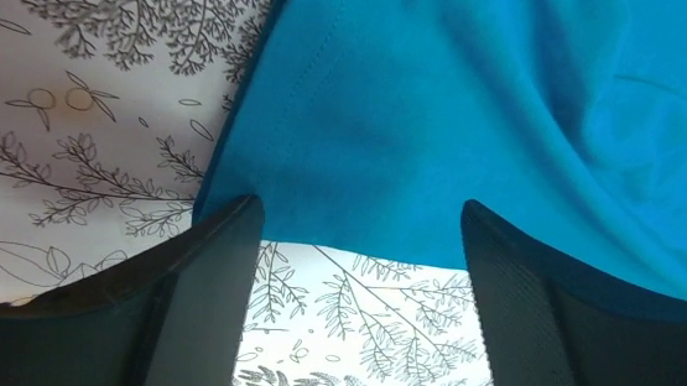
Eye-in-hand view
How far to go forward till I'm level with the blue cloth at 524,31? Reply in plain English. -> Roughly 4.8 cm.
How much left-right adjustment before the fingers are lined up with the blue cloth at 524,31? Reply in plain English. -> Looks like 5.4 cm to the right.
